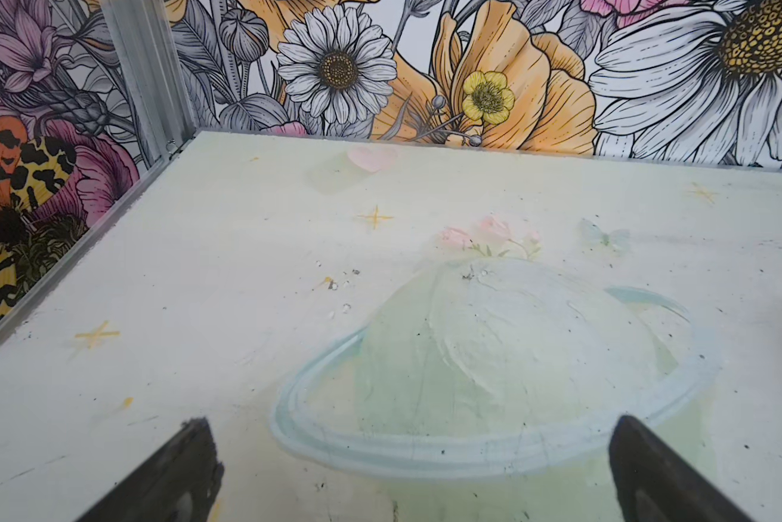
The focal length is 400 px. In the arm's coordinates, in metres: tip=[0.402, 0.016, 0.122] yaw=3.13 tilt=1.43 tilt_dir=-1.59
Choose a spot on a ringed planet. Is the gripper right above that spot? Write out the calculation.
Ringed planet: pixel (495, 365)
Going straight down, the gripper lands: below the picture
Gap right in the picture ≈ 0.055 m
Gap up in the picture ≈ 0.100 m
Picture right, in the arm's axes = (cos(yaw), sin(yaw)) = (cos(3.13), sin(3.13)) = (-1.000, 0.012)
Picture up, in the arm's axes = (-sin(yaw), cos(yaw)) = (-0.012, -1.000)
Move = gap right × picture right + gap up × picture up = 0.055 × (-1.000, 0.012) + 0.100 × (-0.012, -1.000) = (-0.056, -0.099) m
Target = tip + move = (0.402, 0.016) + (-0.056, -0.099) = (0.346, -0.083) m
Length of the move = √((-0.056)² + (-0.099)²) = 0.114 m
Lined up (within 0.02 m)? 0.114 ≥ 0.02, so no
